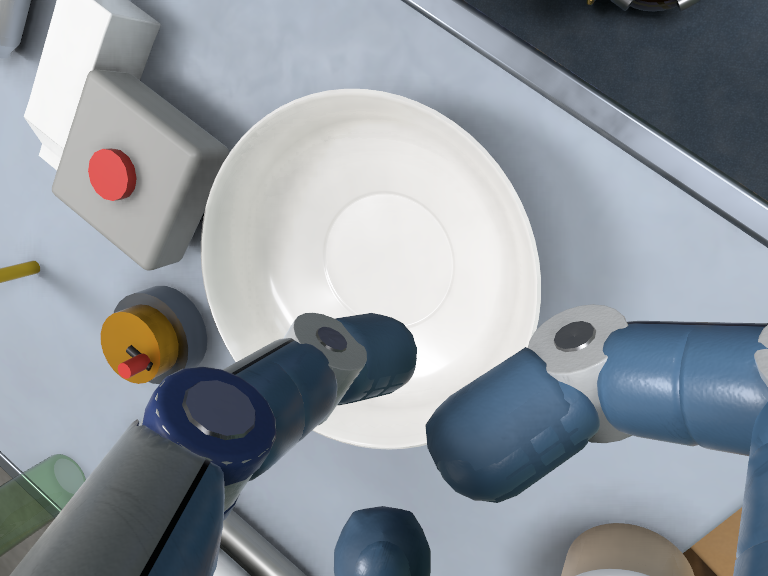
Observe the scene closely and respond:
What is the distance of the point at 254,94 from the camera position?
0.522 m

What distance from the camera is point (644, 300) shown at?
0.445 m

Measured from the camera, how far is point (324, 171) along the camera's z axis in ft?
1.618

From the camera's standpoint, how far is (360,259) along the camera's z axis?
0.518 metres

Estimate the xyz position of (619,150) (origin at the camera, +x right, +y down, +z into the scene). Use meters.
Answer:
(0.172, -0.100, 0.425)

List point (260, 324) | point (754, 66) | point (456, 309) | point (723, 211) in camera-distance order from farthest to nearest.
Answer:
1. point (754, 66)
2. point (260, 324)
3. point (456, 309)
4. point (723, 211)

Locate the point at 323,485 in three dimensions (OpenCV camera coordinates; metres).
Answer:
(-0.063, 0.206, 0.609)

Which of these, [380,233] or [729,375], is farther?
[380,233]

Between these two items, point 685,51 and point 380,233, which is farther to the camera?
point 685,51

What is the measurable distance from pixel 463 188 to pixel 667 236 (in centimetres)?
15.4

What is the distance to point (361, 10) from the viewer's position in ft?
1.535

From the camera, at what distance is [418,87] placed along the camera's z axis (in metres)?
0.467

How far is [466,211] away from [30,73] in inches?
19.31

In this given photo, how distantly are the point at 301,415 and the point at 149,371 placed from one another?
53.3 cm

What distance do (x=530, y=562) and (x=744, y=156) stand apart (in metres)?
0.933

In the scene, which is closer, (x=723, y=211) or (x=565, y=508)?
(x=723, y=211)

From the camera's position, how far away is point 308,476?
61.3 cm

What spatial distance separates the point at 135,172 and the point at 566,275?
370 mm

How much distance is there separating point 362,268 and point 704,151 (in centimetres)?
91.5

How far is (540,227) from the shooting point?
0.460m

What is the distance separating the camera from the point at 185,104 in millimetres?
551

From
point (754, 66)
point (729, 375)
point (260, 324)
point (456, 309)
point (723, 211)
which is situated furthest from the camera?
point (754, 66)

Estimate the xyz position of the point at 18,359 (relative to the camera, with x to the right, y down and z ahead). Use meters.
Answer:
(-0.464, 0.091, 0.740)
